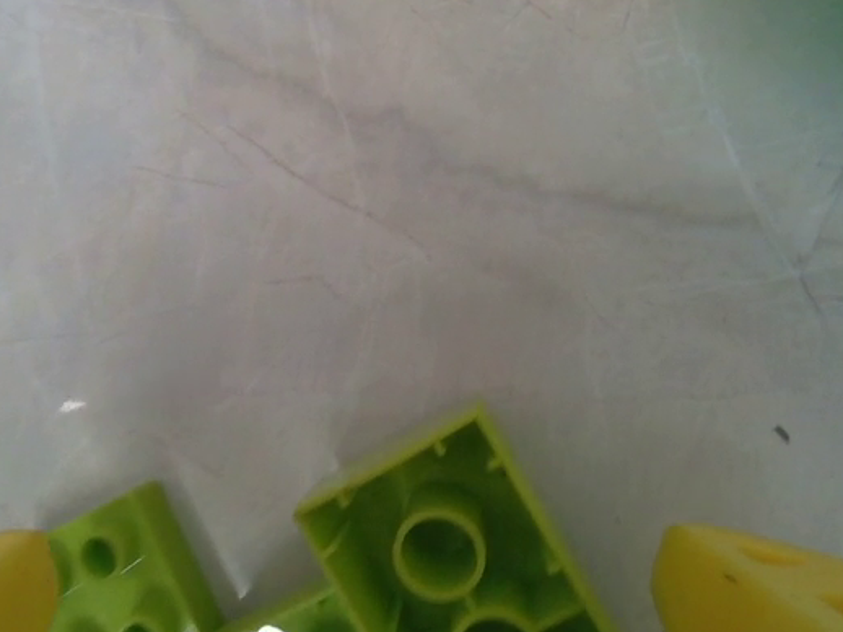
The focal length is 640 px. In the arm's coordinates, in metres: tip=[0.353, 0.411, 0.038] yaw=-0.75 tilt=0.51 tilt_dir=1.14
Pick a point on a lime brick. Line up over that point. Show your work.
Lime brick: at (462, 580)
Spot straight below the gripper: (354, 558)
Offset right in the image ≈ 0.016 m
Offset up in the image ≈ -0.003 m
Image right, in the arm's axes = (cos(yaw), sin(yaw)) = (cos(-0.75), sin(-0.75)) = (0.732, -0.682)
Image up, in the arm's axes = (-sin(yaw), cos(yaw)) = (0.682, 0.732)
Move = offset right × image right + offset up × image up = 0.016 × (0.732, -0.682) + (-0.003) × (0.682, 0.732) = (0.010, -0.013) m
Goal = tip + move = (0.353, 0.411) + (0.010, -0.013) = (0.363, 0.398) m
Length of the move = √(0.010² + (-0.013)²) = 0.016 m
Lined up before moving (within 0.02 m)? 0.016 < 0.02, so yes
